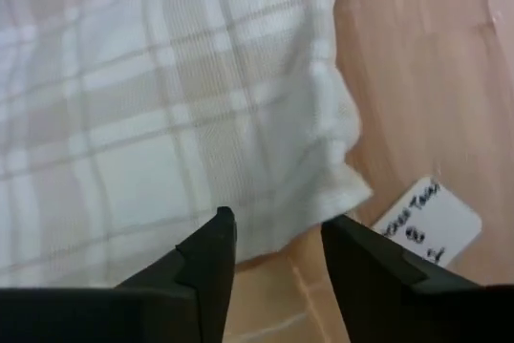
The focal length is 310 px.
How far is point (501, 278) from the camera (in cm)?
14.5
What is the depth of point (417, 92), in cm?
16.2
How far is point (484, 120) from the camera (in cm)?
15.6
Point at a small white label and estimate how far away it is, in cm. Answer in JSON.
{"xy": [431, 222], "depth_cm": 15.3}
